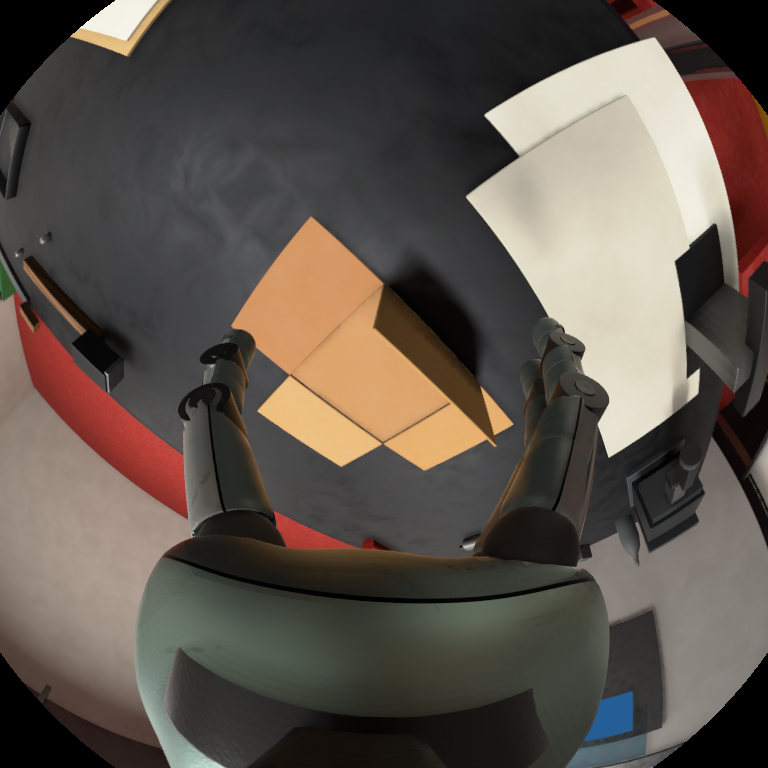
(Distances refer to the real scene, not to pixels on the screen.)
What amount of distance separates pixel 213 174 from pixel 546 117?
0.33m

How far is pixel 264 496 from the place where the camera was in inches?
2.40

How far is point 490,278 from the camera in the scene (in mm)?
259

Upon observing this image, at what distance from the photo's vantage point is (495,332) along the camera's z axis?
0.30 m

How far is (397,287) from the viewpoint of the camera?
0.27m

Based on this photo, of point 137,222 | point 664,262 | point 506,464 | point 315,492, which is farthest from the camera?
point 315,492

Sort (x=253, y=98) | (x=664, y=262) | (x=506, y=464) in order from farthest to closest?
(x=506, y=464)
(x=664, y=262)
(x=253, y=98)

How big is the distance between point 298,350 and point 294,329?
0.03m

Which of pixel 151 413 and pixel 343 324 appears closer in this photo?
pixel 343 324

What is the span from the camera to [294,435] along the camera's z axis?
16.59 inches

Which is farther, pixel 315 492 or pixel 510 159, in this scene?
pixel 315 492

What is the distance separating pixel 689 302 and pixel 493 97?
0.36 meters

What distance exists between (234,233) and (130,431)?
3.15 metres

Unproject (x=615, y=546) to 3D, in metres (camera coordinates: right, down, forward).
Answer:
(1.669, 1.171, 1.305)

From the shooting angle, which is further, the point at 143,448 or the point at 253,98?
the point at 143,448

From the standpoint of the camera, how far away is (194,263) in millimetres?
261

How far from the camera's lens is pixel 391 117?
168mm

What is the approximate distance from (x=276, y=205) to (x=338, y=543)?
11.556 feet

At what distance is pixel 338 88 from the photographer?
0.15 meters

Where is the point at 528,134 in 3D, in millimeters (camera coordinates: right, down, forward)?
(129, -222, 158)

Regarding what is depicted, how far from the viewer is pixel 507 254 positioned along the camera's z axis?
24.1 centimetres

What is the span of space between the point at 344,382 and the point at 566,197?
0.33m

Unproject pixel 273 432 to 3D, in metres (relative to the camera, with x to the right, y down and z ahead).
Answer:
(-0.180, 0.079, 0.432)
